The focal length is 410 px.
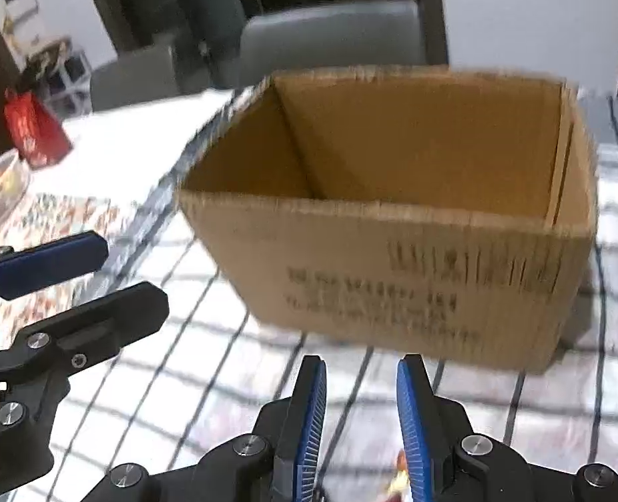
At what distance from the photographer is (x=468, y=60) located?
1210 mm

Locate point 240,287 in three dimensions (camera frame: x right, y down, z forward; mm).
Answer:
(-51, 27, 302)

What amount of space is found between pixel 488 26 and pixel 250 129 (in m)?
1.17

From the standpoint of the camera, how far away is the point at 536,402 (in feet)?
0.77

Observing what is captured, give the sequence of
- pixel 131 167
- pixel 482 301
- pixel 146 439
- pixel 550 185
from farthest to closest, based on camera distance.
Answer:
1. pixel 131 167
2. pixel 146 439
3. pixel 550 185
4. pixel 482 301

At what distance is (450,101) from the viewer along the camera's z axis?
269 millimetres

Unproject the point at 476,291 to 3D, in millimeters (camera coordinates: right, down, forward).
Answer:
(84, 21, 194)

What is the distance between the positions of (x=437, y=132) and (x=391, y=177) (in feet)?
0.22

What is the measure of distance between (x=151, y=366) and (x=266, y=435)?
0.30 m

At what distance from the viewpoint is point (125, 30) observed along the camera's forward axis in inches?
68.07

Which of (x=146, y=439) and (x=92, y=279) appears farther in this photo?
(x=92, y=279)

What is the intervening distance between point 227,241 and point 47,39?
2.42 meters

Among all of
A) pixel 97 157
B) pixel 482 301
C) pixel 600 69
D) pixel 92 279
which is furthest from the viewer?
pixel 600 69

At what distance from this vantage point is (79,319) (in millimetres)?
111

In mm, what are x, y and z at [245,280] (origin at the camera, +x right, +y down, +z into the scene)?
(-44, 20, 285)

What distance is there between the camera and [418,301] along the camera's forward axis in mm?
221

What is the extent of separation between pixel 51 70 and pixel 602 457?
7.925ft

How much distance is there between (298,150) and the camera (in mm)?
369

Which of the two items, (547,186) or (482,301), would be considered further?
(547,186)

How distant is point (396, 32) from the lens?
58.3 cm

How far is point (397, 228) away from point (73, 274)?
0.478ft

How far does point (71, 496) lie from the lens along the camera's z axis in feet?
0.92

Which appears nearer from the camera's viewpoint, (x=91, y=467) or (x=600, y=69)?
(x=91, y=467)
